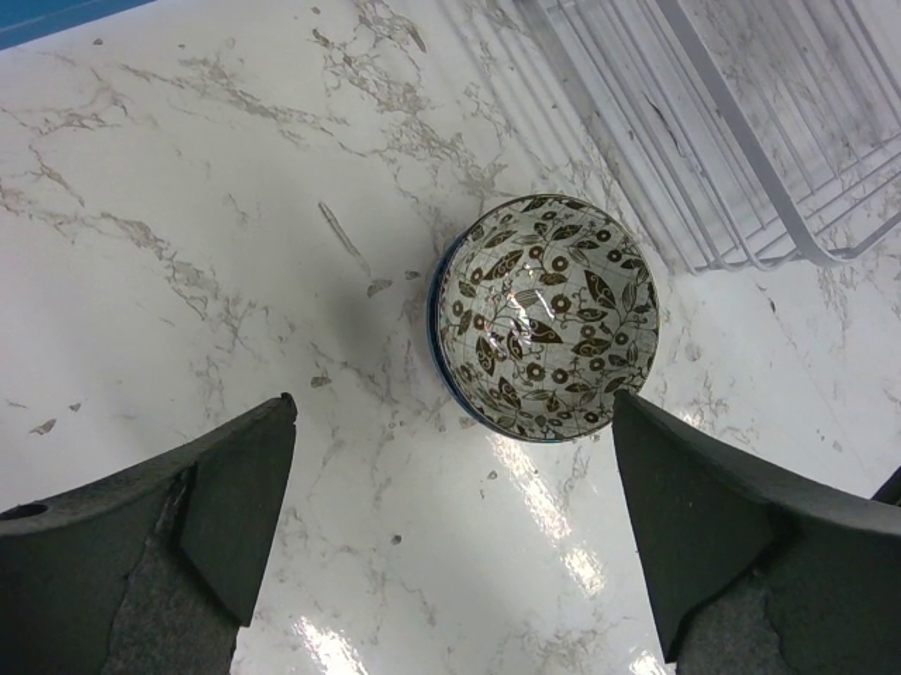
### Should the gripper move right or left so that it ends up closer to the patterned bowl located at (542, 298)?
right

### Direction in the image for moving the dish rack located at (742, 118) to the patterned bowl located at (542, 298)? Answer up or down.
down

### Does forward motion of 10 centimetres put the gripper's fingertips on the far side of the point level with the patterned bowl located at (542, 298)? Reply YES or NO.
NO

